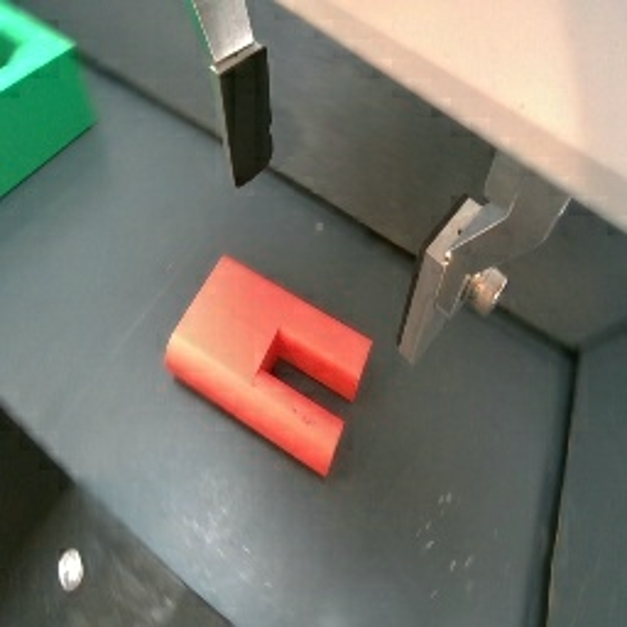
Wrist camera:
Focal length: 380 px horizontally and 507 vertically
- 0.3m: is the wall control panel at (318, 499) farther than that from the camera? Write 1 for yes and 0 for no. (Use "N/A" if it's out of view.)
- N/A
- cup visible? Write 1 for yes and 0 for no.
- 0
